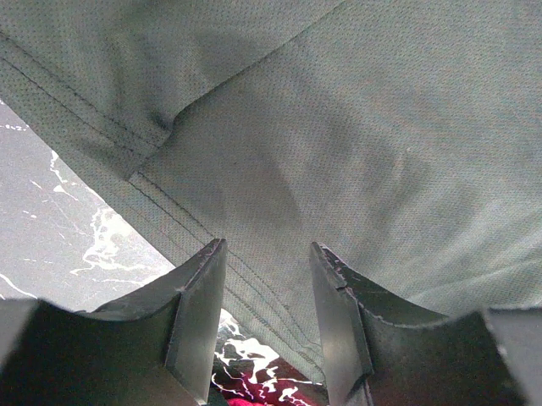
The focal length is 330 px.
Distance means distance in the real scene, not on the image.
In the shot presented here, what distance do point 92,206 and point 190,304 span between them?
95 mm

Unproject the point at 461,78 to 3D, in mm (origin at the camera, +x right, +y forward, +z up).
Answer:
(75, 130, 51)

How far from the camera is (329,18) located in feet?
0.378

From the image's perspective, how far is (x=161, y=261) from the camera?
0.175 meters

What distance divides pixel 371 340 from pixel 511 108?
13.1 centimetres

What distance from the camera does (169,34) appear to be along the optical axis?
0.115 metres

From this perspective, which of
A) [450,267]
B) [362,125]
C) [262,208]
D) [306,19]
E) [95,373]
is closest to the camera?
[95,373]

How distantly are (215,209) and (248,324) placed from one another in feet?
0.296

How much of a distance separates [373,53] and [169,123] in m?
0.083

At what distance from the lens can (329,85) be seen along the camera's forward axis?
0.422 feet

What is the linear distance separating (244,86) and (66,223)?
0.357 ft

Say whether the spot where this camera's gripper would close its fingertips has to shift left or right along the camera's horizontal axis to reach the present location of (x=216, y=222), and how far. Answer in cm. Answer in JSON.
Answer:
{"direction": "left", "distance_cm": 2.6}

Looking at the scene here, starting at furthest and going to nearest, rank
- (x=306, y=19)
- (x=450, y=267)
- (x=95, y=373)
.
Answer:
(x=450, y=267) → (x=306, y=19) → (x=95, y=373)

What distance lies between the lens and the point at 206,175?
0.485 feet

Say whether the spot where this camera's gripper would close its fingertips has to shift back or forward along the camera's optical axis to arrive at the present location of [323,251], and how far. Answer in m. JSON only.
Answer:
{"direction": "back", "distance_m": 0.022}

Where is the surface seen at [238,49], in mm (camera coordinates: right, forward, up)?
(-12, 119, 57)

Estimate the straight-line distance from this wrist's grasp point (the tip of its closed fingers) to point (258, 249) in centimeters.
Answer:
2.6

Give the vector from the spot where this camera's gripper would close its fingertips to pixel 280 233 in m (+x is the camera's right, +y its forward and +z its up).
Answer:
(0.006, 0.020, 0.006)

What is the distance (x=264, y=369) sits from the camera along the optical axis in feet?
0.790

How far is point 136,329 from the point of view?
0.176 feet

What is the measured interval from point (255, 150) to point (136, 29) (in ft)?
0.204

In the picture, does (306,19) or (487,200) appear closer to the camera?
(306,19)

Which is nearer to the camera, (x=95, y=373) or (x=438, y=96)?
(x=95, y=373)

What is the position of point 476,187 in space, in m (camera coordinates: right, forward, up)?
(0.099, 0.159, 0.009)

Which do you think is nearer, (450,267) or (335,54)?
(335,54)

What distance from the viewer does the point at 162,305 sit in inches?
2.86

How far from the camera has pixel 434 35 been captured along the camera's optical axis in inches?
4.73
